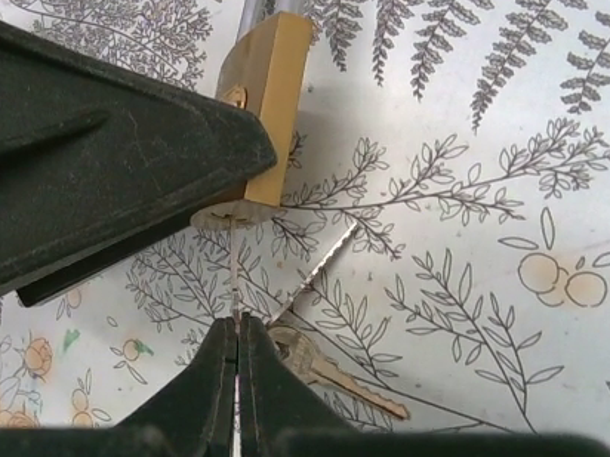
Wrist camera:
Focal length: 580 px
If I'm looking through this camera, how far away is pixel x=296, y=400? Give it in meters. Digits only.
0.092
What depth does the camera see pixel x=364, y=105 at? Give it in meters. Digits only.
0.170
Estimate the distance from the camera to pixel x=456, y=42. Give it in meters. Digits only.
0.158
